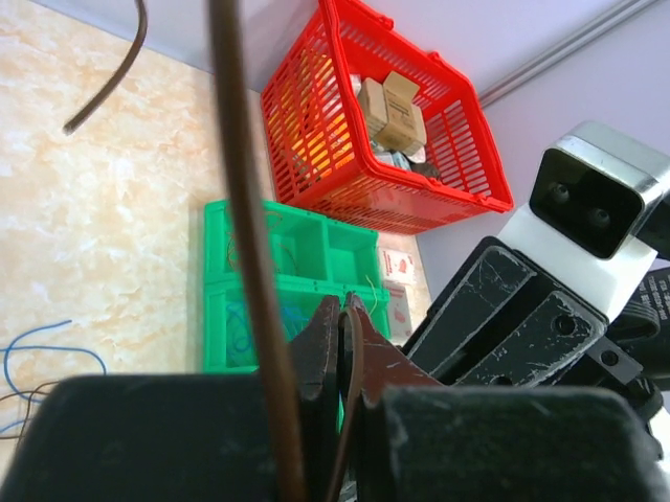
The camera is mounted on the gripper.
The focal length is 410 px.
Work out how far point (187, 90) is from the camera's viewpoint. Report lengths in centimetres. Leave out the unit. Answer: 66.0
From this vantage point, how far off is point (520, 274) (centimetres)? Leave out the unit. Answer: 16.5
Taking 170 centimeters as the threshold, is point (451, 111) beyond it from the camera? (Y/N) Answer: N
Give me the depth of point (172, 357). Report lengths in centimetres. Leave out the unit. Answer: 50.2
Give me the difference in range between point (106, 132) and point (26, 261), the first being farther. Report lengths in centimetres. Leave out the unit. Answer: 11.0
Determine the distance from point (190, 44) to point (172, 357). Report lengths in centimetres. Leave out the unit. Answer: 49.8
i need the depth for point (190, 44)
Report lengths in centimetres. Leave out the unit. Answer: 66.3
